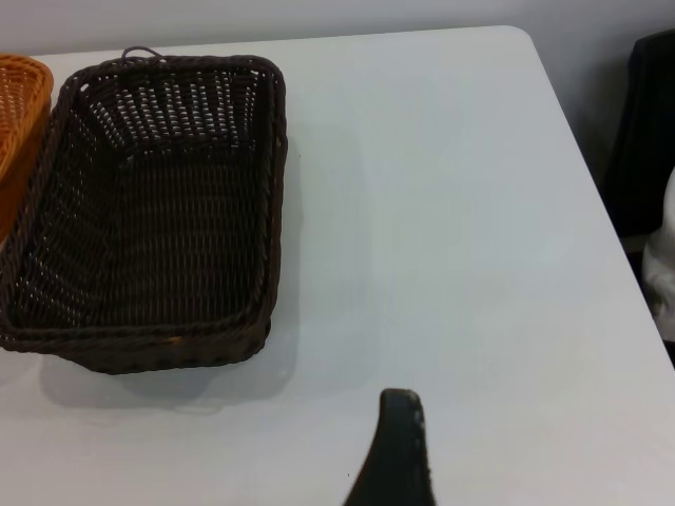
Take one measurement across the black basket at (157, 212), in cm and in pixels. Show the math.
True size ≈ 20.5 cm
Opposite edges: (22, 204), (281, 220)
Apparent size = √((281 − 22)² + (220 − 204)²) = 259 px
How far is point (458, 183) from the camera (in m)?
0.618
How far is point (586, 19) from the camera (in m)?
0.773
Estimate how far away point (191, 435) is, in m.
0.485
